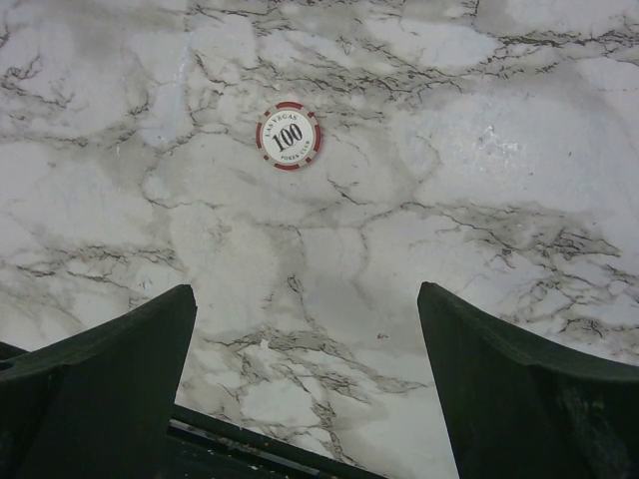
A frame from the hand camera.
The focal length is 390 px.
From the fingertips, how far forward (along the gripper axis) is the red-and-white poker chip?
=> 4.9 in
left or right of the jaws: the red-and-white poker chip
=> left
